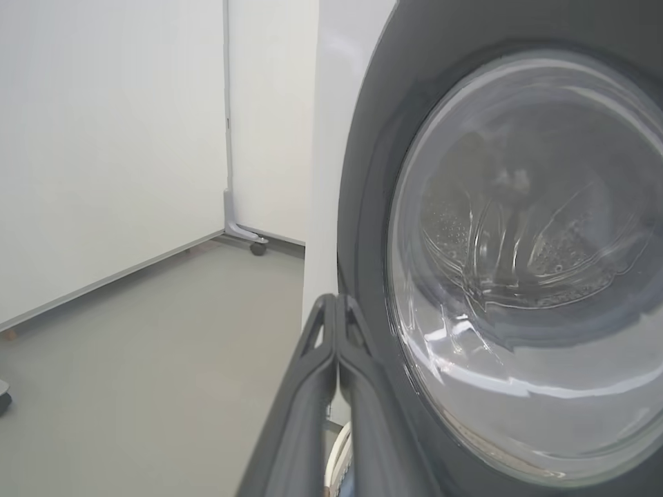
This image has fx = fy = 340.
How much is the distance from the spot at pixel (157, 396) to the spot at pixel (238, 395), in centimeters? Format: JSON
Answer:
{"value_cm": 16.5}
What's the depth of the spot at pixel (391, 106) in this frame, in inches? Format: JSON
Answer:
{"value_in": 15.3}
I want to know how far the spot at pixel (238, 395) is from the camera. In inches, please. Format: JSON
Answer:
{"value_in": 27.9}
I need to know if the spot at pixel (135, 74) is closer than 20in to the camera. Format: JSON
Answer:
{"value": false}
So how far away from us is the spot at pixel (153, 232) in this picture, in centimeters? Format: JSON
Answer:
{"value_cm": 104.7}
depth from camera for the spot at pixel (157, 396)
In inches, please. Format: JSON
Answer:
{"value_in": 26.9}
